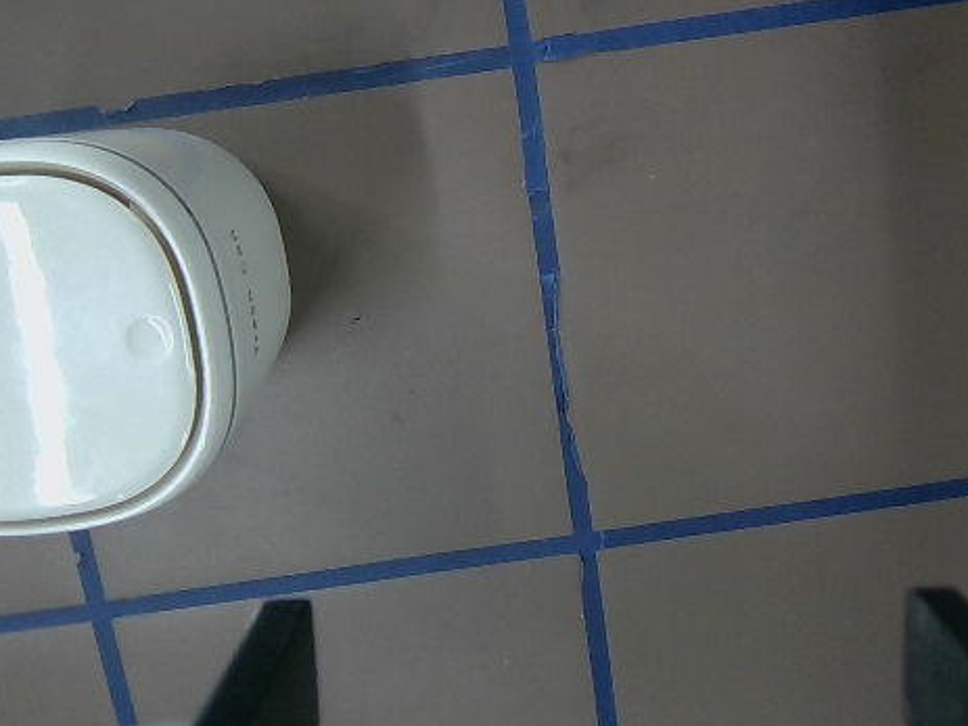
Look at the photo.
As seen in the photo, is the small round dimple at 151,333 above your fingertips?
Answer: yes
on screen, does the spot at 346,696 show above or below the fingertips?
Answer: below
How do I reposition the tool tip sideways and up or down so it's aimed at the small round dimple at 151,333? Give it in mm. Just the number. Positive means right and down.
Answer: -135, -22
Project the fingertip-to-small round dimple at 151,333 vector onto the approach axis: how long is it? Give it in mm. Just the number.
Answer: 155
